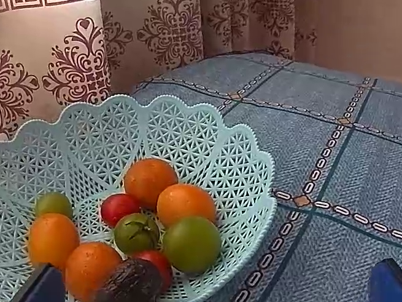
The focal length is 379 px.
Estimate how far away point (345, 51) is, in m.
1.065
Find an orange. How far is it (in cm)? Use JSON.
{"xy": [91, 271], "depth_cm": 19.5}
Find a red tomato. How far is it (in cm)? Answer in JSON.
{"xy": [120, 209], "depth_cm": 24.9}
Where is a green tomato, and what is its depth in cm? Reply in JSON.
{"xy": [192, 243], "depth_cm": 20.7}
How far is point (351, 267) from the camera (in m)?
0.228
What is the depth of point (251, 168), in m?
0.256
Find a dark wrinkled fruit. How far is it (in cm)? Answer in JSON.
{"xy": [130, 290], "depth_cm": 16.9}
